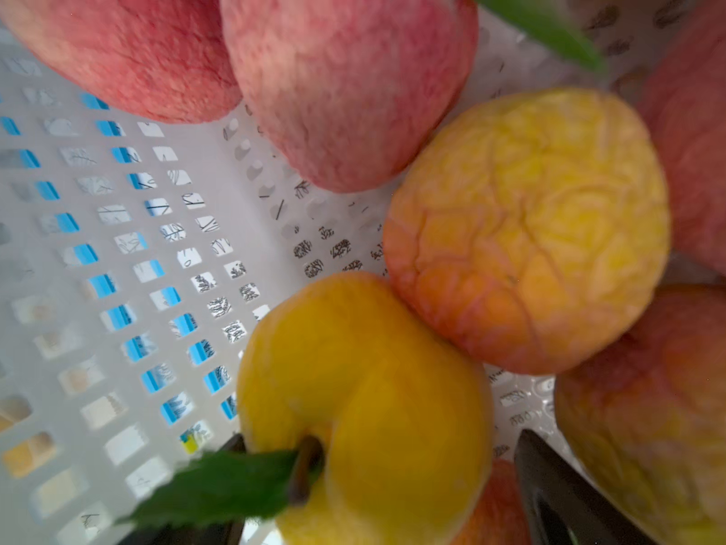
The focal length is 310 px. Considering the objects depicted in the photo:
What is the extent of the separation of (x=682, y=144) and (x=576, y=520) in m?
0.078

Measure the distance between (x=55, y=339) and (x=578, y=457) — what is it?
0.142m

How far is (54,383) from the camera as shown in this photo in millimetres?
82

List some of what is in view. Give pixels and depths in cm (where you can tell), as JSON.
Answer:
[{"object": "white basket", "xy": [81, 236], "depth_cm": 9.7}, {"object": "plain yellow peach", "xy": [365, 405]}]

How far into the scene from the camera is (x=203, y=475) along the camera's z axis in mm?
67

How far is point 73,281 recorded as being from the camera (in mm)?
92

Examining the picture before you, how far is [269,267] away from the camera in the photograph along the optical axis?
14.6cm

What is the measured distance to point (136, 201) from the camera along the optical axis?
0.112 metres

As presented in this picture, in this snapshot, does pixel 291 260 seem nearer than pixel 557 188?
No

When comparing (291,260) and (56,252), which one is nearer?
(56,252)

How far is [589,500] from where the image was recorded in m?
0.065

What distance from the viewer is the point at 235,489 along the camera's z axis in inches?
2.52

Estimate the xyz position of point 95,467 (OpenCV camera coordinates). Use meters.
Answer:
(-0.069, 0.047, 0.083)

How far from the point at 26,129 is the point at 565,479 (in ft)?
0.570

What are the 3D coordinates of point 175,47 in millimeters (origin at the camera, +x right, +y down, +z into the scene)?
(-50, -56, 85)

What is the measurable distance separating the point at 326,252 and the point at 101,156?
8.4 cm

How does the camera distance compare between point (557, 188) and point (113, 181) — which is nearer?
point (557, 188)

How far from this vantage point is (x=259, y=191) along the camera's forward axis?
5.77 inches
